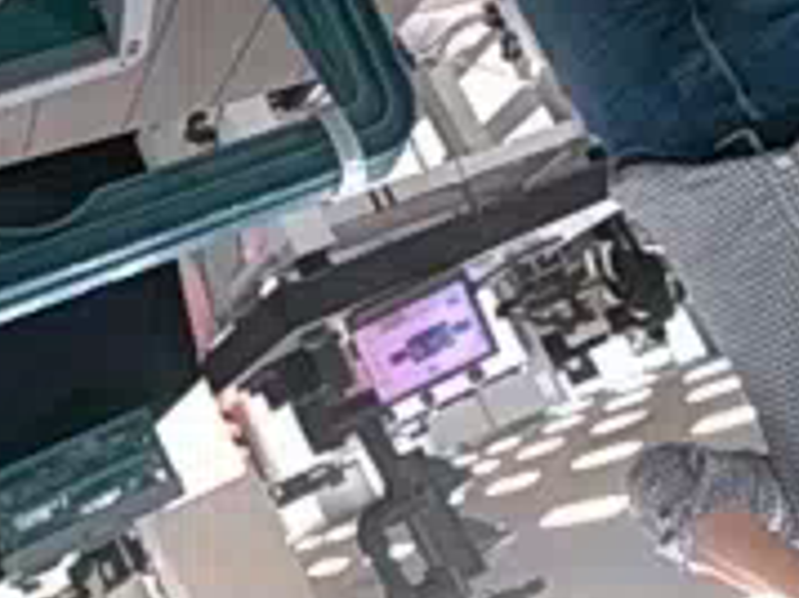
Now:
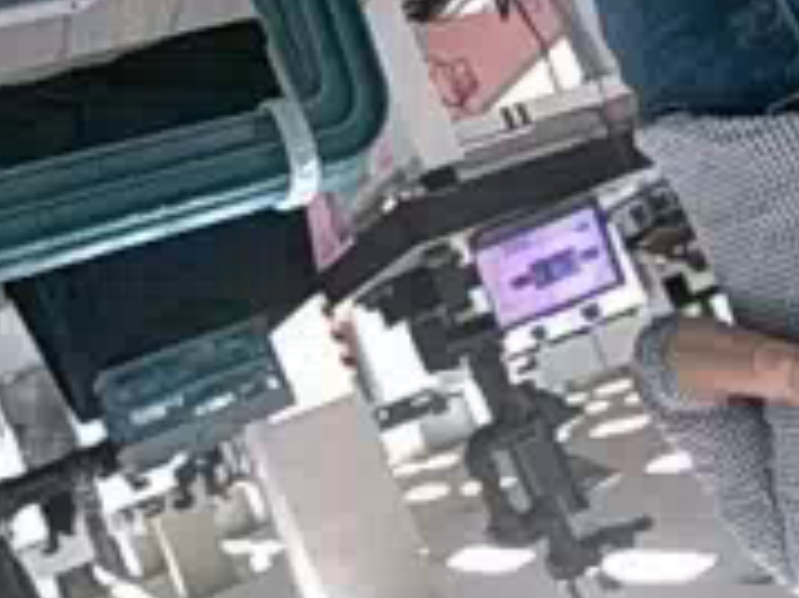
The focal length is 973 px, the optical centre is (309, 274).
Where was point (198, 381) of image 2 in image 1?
[82, 480]
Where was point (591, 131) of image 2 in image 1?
[457, 207]
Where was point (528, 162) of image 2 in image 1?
[399, 241]
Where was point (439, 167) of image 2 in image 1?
[311, 251]
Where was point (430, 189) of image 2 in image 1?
[304, 274]
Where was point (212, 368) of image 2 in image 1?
[96, 465]
